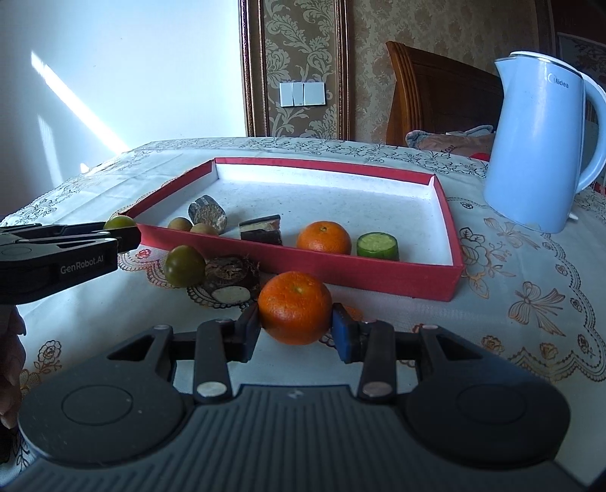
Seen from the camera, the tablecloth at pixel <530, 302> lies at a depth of 17.0 cm.
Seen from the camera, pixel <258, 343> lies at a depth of 17.0 cm.
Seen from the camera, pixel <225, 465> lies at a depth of 3.5 cm.
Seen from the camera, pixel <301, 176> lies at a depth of 37.1 cm.
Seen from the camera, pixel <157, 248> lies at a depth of 25.9 cm.
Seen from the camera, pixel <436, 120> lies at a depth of 109.4 cm.
